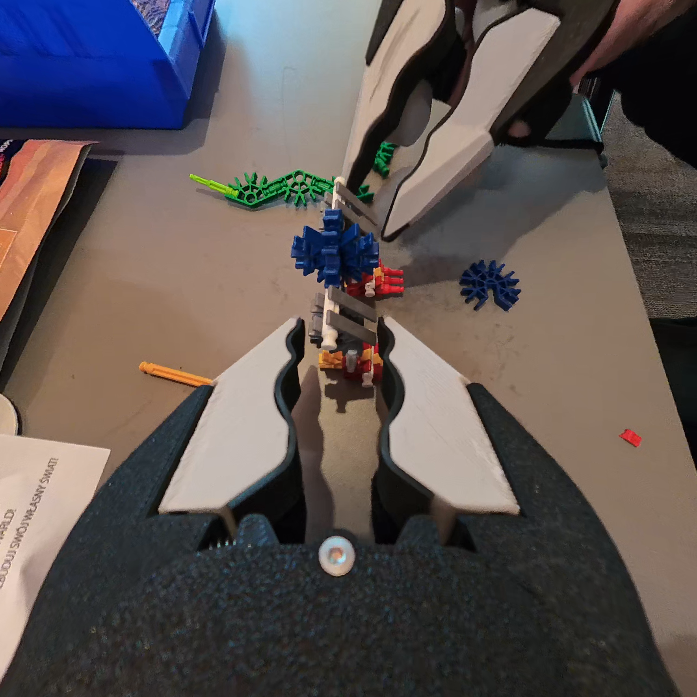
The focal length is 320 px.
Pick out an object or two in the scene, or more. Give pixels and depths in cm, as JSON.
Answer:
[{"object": "grey table", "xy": [210, 281], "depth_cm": 21.0}, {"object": "multicoloured plastic rod-and-connector model", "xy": [335, 253], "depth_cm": 12.4}]

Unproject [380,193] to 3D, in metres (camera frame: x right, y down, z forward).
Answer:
(0.023, -0.117, 0.242)

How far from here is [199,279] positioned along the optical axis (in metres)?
0.211

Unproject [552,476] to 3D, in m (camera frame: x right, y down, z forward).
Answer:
(0.043, 0.027, 0.068)

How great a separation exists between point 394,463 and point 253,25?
0.431 meters

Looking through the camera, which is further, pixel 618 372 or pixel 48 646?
pixel 618 372

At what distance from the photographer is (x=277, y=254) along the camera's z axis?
0.220 metres

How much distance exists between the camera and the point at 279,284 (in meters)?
0.211

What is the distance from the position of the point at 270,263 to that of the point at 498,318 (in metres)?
0.155

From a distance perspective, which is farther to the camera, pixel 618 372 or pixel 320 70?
pixel 320 70

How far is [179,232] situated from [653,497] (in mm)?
330

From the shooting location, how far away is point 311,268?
14.2cm

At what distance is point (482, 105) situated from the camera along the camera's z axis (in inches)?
5.47

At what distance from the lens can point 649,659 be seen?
0.145 feet

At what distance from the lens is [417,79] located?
0.163m

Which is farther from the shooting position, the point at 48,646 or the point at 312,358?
the point at 312,358

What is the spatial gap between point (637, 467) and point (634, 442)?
0.013 m

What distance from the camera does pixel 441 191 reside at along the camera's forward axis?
0.524 ft
